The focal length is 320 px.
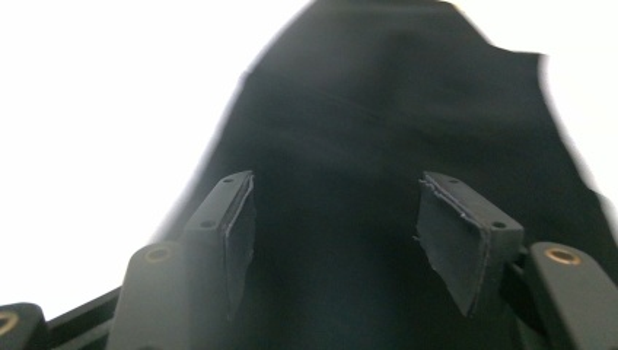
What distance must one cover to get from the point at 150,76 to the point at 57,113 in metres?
0.054

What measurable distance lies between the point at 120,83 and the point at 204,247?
165mm

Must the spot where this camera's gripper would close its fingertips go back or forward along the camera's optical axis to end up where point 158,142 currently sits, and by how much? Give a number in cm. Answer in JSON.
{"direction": "forward", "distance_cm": 5.3}

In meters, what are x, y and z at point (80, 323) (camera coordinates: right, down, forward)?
(-0.044, 0.029, 0.061)

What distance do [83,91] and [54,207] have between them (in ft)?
0.247

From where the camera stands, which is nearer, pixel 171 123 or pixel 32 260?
pixel 32 260

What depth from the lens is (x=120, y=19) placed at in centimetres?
21.7

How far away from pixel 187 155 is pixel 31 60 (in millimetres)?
131

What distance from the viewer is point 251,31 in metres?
0.210

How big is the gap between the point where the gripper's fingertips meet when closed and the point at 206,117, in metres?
0.097

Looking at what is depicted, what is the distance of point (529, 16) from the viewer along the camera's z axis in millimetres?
231

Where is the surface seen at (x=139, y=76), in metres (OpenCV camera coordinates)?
(-0.102, -0.059, 0.189)

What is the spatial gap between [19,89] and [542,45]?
329 mm

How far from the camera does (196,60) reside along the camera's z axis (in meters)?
0.196

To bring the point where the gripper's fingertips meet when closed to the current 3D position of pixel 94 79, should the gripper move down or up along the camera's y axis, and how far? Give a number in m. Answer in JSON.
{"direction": "up", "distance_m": 0.064}

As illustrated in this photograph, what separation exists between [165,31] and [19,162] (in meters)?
0.115

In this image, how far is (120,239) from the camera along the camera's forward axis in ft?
0.453

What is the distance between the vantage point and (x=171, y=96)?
0.181 metres

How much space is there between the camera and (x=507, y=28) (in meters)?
0.221

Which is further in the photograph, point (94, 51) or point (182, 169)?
point (94, 51)

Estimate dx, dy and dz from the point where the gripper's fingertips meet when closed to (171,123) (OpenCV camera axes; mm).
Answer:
(-83, -34, 59)

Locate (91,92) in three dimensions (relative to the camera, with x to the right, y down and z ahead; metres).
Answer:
(-0.126, -0.048, 0.183)

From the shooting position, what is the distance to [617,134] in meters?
0.168

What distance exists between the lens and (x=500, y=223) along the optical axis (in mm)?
69
